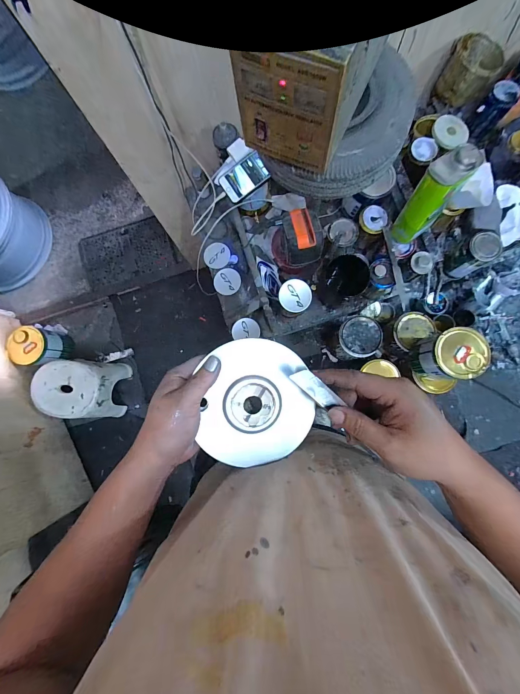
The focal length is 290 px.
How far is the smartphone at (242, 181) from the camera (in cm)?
71.2
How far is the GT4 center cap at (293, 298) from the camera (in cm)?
68.3
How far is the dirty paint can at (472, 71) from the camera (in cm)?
70.9
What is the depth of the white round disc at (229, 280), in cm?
82.0
